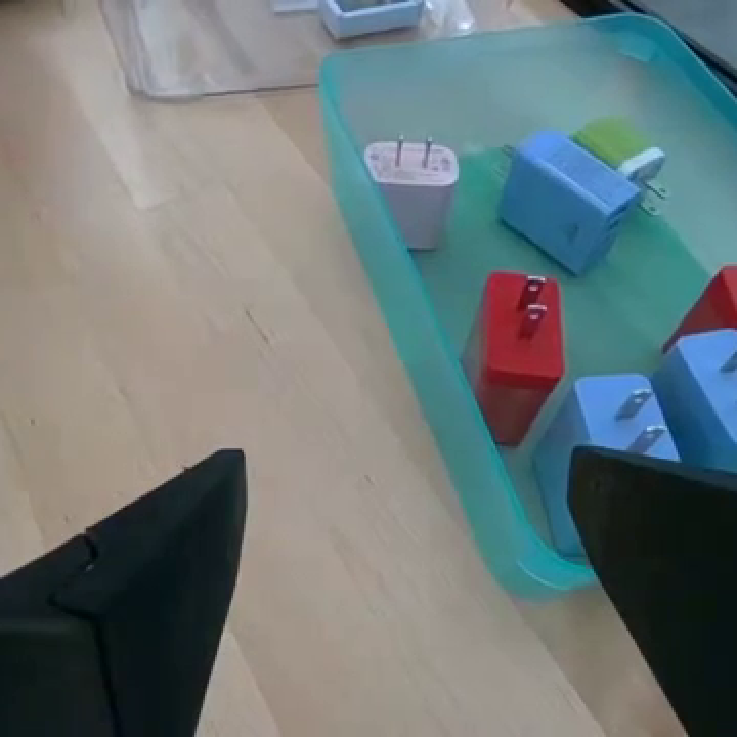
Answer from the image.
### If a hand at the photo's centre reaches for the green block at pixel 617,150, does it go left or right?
Right

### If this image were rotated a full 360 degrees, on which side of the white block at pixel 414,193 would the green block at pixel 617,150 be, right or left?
Right

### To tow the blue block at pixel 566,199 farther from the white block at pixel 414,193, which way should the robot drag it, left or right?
Right

